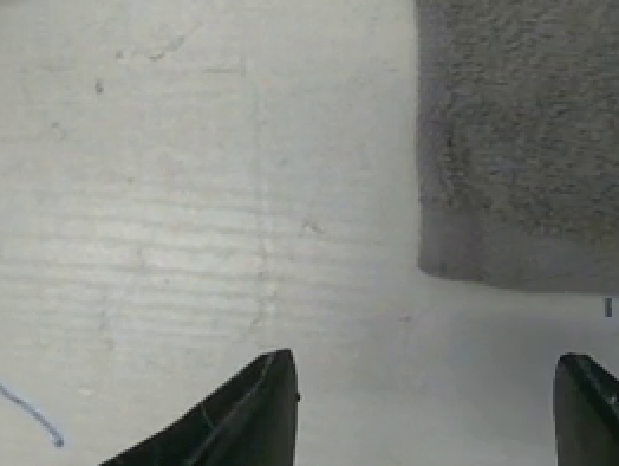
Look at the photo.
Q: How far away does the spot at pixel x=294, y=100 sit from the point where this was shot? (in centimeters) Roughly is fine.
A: 19 centimeters or so.
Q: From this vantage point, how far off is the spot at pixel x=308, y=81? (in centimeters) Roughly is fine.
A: Roughly 19 centimeters.
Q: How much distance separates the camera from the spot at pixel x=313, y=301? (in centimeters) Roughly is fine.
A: It's about 20 centimeters away.
